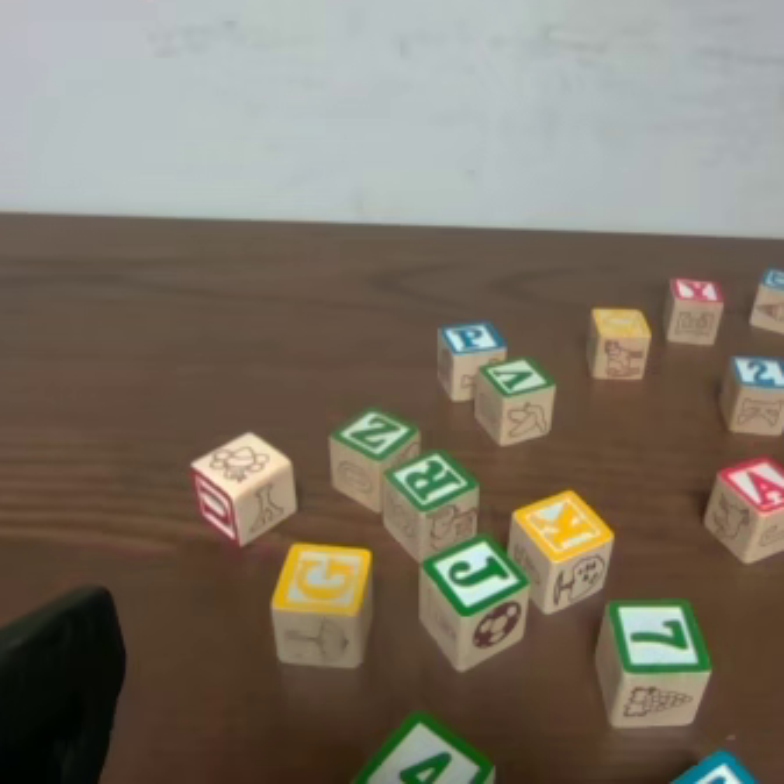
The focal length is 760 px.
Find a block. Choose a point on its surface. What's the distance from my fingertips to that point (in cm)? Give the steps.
Where the fingertips would meet: at (472, 633), depth ~ 9.5 cm
Block: at (559, 547), depth ~ 28.4 cm
Forward = object depth - fingertip depth = 28.4 - 9.5 = 18.9 cm
Right of the fingertips ~ 3.1 cm
Down from the fingertips ~ 3.5 cm
Straight-line distance = sqrt(forward**2 + right**2 + down**2) = sqrt(18.9**2 + 3.1**2 + 3.5**2) = 19.5 cm
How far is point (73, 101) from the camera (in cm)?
55.7
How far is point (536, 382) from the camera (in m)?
0.38
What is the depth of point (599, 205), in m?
0.61
